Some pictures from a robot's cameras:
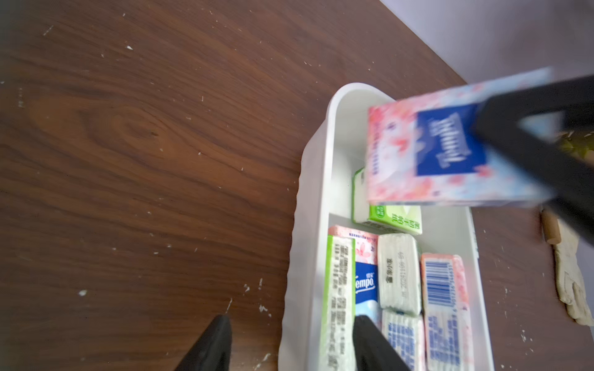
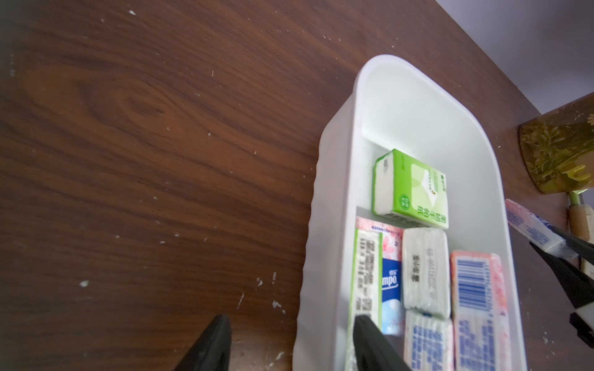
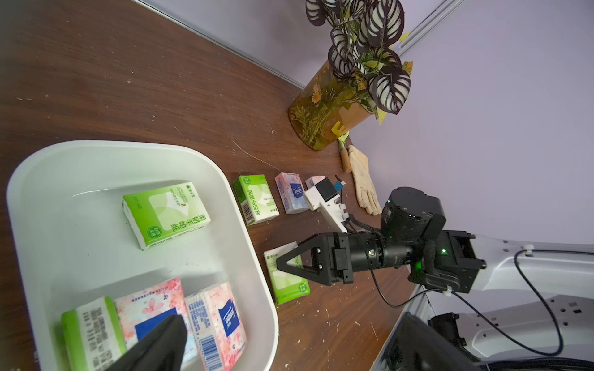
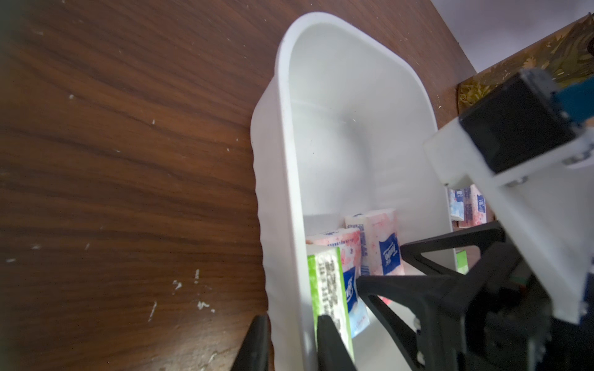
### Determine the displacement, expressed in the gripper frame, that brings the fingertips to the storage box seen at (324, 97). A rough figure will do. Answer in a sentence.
The fingertips need to go 0.02 metres right, 0.08 metres up and 0.14 metres forward.

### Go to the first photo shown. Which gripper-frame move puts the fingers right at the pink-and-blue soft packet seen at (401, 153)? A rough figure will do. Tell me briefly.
You'd move 0.05 metres right, 0.06 metres up and 0.04 metres forward.

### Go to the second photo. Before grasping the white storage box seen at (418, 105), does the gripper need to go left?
Nope

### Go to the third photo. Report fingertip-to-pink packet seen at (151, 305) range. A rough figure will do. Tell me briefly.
It measures 0.17 metres.

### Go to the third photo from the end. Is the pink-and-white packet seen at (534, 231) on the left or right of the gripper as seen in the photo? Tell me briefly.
Looks like right.

